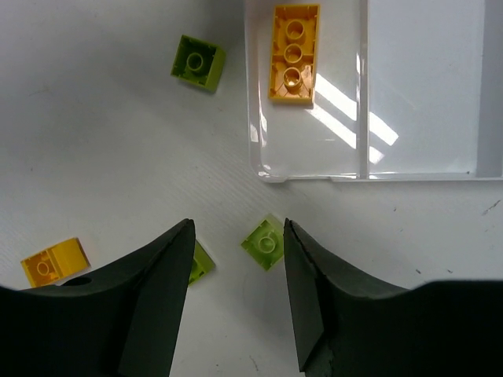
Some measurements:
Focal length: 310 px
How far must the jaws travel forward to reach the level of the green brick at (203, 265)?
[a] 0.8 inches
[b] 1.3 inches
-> b
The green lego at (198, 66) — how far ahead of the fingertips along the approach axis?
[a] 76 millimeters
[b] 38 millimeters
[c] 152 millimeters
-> c
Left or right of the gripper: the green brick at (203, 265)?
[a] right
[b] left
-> b
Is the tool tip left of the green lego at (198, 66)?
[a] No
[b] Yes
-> a
